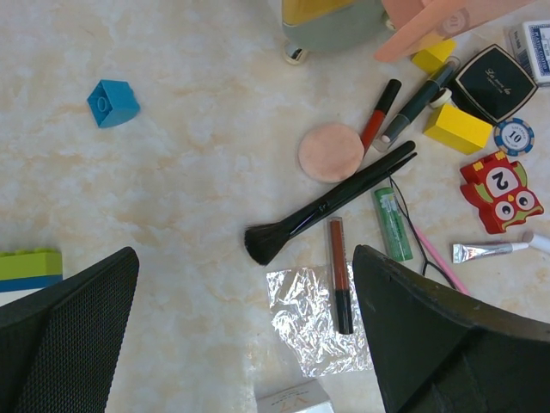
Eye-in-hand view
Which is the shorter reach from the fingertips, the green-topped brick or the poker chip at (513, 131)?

The green-topped brick

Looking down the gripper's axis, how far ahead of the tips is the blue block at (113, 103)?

200 millimetres

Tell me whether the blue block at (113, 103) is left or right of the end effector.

Left

